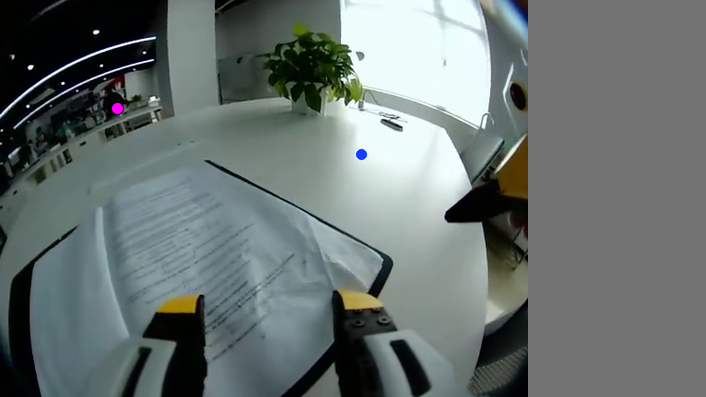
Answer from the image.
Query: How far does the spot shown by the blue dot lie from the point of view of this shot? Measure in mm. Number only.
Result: 344
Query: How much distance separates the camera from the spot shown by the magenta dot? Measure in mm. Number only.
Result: 3007
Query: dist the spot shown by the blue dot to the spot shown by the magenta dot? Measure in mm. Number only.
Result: 4726
